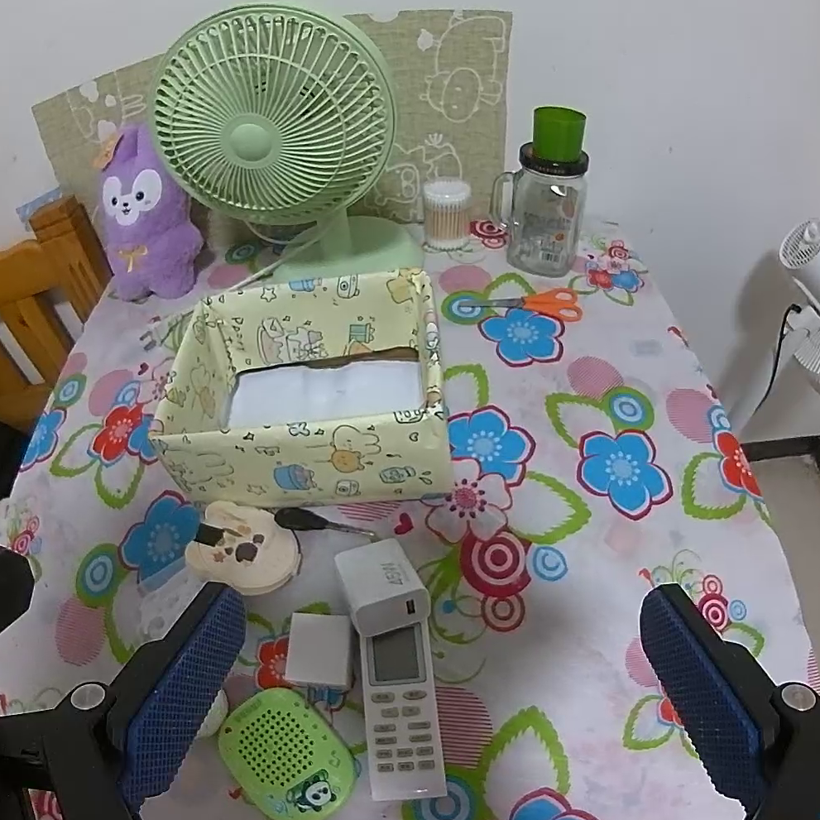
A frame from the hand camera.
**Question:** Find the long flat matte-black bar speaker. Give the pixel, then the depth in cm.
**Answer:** I can't find the long flat matte-black bar speaker in this picture.

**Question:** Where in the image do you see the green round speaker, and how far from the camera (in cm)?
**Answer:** [285, 758], 26.0 cm

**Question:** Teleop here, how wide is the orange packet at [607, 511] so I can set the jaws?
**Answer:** No orange packet in view, so I can't say.

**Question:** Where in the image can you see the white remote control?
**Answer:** [400, 696]

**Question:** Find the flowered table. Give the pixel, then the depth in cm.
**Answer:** [611, 675], 29.5 cm

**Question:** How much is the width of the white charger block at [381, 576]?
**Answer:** 4.5 cm

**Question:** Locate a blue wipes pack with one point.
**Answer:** I don't see a blue wipes pack.

